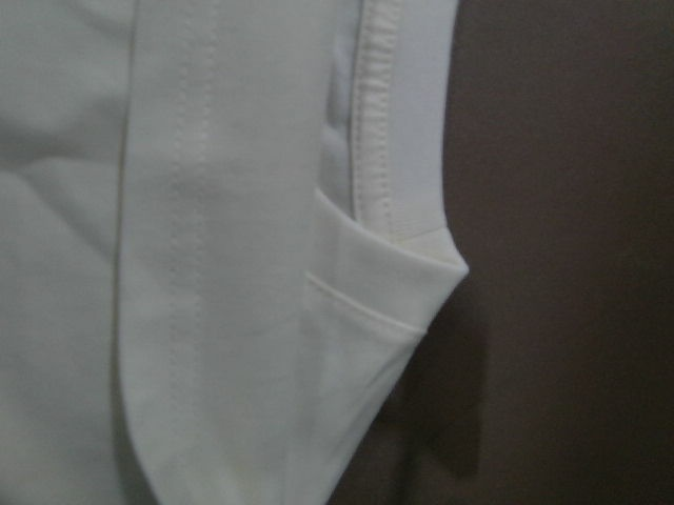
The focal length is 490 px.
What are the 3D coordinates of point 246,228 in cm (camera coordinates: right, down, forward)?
(-2.5, -0.6, 13.2)

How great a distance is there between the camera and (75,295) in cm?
12.5

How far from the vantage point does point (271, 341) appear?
0.453 feet

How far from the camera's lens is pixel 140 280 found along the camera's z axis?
0.127 meters

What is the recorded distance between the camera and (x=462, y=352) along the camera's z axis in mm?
156

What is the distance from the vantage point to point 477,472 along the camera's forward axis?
16.2cm

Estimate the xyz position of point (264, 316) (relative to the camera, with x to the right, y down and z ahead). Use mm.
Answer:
(-21, 18, 137)

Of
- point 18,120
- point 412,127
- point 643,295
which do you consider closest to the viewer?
point 18,120

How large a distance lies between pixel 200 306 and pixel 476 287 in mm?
84

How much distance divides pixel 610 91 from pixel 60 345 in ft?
0.589

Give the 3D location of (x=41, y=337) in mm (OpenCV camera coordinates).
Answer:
(-76, 22, 124)

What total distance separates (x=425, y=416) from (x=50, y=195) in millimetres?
124

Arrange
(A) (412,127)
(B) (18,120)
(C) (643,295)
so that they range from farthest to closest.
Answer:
(C) (643,295) > (A) (412,127) > (B) (18,120)

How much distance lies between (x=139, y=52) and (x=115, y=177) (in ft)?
0.104

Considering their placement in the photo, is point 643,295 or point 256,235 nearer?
point 256,235

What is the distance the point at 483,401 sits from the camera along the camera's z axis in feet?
0.523

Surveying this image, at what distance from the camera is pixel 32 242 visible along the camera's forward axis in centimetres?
12.1

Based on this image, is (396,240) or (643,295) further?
(643,295)

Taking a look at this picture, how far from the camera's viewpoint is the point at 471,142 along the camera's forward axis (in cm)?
14.8

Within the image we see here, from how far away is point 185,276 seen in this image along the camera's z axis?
13.0 cm

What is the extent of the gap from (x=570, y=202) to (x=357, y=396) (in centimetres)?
9.2

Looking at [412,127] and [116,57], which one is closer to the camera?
[116,57]
